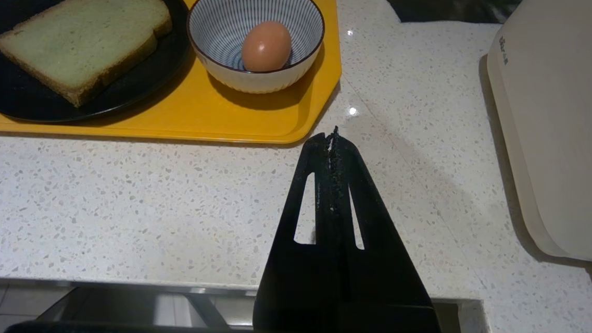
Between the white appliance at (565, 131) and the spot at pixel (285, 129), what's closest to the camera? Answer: The white appliance at (565, 131)
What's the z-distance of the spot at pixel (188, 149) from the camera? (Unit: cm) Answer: About 28.9 cm
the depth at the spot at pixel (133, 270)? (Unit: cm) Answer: About 24.2 cm
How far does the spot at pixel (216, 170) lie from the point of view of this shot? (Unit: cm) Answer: About 28.2 cm
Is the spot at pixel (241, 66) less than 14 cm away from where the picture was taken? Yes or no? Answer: No
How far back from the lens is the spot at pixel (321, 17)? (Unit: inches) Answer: About 11.1 in
